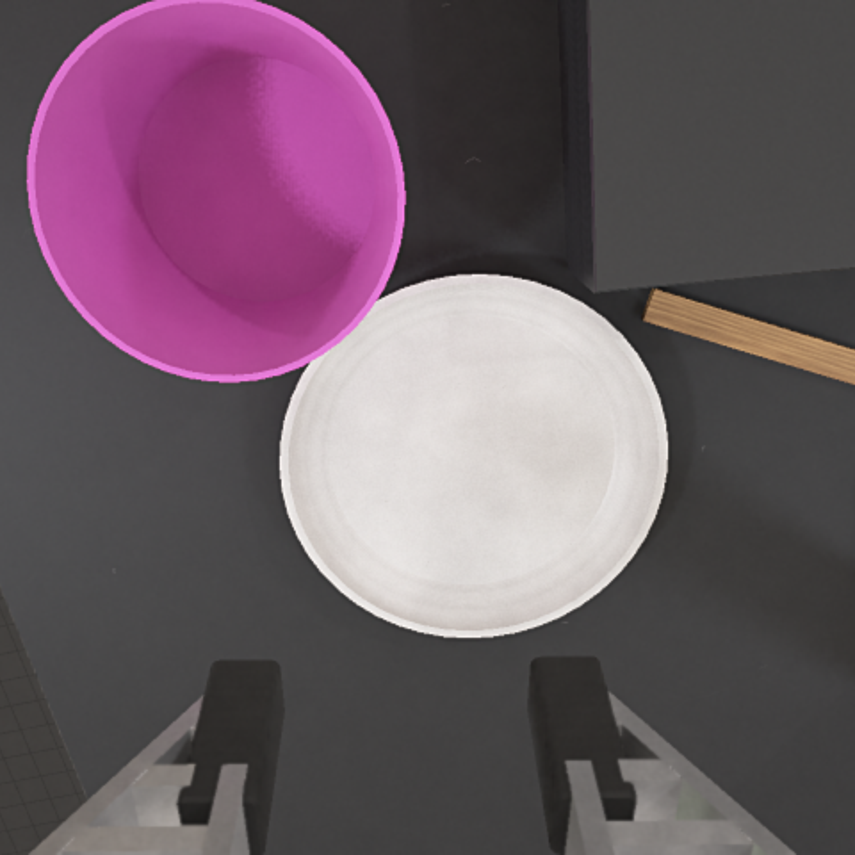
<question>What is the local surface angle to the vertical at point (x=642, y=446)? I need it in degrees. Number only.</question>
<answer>49</answer>
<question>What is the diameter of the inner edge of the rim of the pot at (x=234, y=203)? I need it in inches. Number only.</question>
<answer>4.0</answer>
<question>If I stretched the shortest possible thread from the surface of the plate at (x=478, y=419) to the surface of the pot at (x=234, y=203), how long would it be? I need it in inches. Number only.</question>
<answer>0.4</answer>
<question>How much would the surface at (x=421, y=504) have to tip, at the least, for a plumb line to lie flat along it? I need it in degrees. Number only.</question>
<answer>90</answer>
